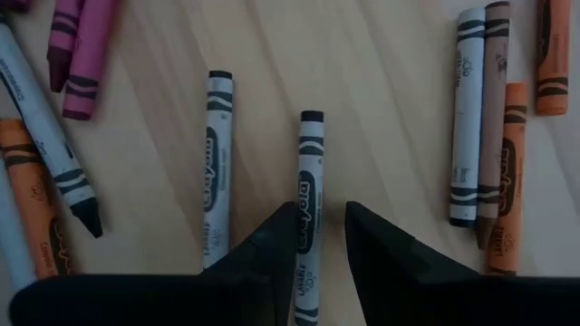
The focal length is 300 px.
If this photo were printed on thin paper and viewed through the back against a light, would the silvery grey crayon at (472, 17) appear to the right or left of the orange-brown crayon at (23, 161)?
Left
Which should a helper touch first if told to work through the objects from left to right in this photo, the orange-brown crayon at (23, 161) or the silvery grey crayon at (472, 17)?
The orange-brown crayon
If I pad the canvas so the grey-wrapped black-tipped crayon at (45, 130) ends up centred, which side needs the extra padding, right or left?
Left
Taking the top-left corner as the origin, which would have the minimum y pixel coordinate, the silvery grey crayon at (472, 17) or the orange-brown crayon at (23, 161)?
The silvery grey crayon
In top-left-origin pixel coordinates, would checking whether the y of the orange-brown crayon at (23, 161) is below the y of the silvery grey crayon at (472, 17) numerically return true?
No
